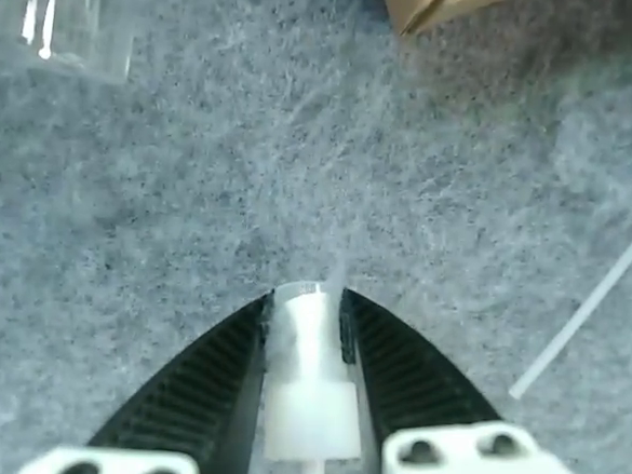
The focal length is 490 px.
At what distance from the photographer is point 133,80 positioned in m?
0.136

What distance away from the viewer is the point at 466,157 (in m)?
0.140

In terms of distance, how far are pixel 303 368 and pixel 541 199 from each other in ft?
0.273

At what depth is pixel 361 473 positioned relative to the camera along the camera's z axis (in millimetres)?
167

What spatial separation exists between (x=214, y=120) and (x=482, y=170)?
3.06 inches

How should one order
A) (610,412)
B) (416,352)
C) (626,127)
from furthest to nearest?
(610,412)
(626,127)
(416,352)

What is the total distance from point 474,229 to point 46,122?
128 mm

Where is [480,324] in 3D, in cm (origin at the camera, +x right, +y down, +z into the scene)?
(5.1, 2.7, 15.2)

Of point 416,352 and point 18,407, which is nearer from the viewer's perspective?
point 416,352

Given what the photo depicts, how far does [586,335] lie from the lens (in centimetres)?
15.2

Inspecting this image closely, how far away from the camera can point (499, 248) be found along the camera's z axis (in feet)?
0.480

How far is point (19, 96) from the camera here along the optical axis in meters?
0.138

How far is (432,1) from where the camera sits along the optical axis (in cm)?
9.4

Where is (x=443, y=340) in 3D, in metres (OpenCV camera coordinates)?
(0.040, 0.033, 0.154)

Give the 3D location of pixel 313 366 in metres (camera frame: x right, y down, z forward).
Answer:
(-0.001, 0.034, 0.128)

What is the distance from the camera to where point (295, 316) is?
12.9 cm

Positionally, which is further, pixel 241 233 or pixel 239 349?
pixel 241 233

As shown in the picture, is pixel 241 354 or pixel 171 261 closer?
pixel 241 354

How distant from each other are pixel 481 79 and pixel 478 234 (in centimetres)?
4.4

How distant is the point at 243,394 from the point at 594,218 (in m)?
0.111

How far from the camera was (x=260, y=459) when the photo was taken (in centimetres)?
16.7

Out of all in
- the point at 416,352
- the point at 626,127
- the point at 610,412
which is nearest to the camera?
the point at 416,352

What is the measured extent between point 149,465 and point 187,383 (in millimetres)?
25
